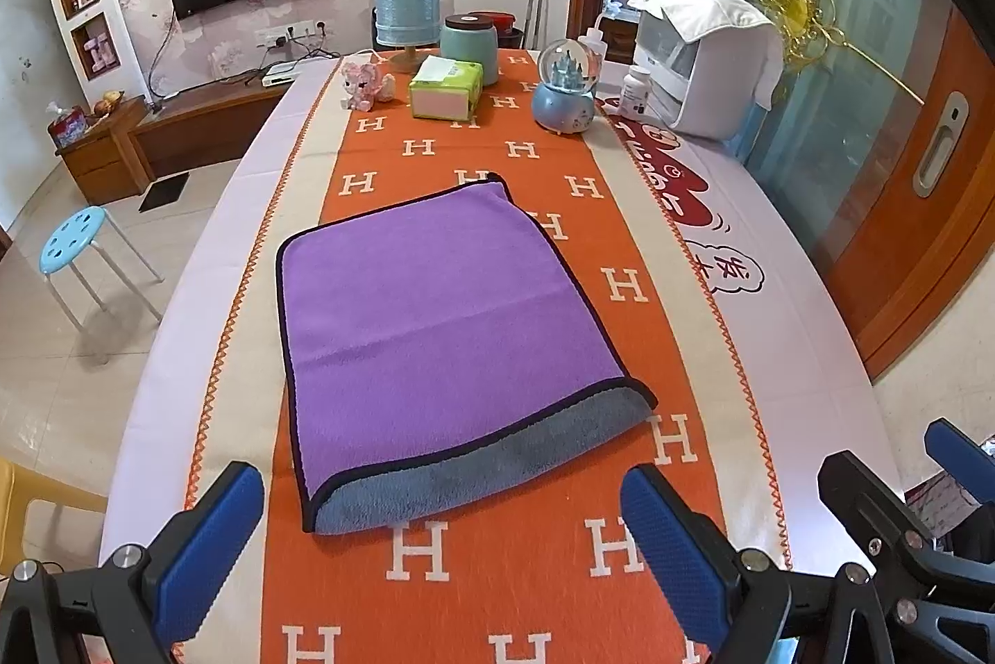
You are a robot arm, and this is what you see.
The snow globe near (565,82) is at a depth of 542 millimetres.
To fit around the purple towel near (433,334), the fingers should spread 297 millimetres.
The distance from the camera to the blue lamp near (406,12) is 641 millimetres.
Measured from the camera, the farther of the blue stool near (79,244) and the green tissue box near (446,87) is the blue stool.
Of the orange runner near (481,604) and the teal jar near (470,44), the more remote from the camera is the teal jar.
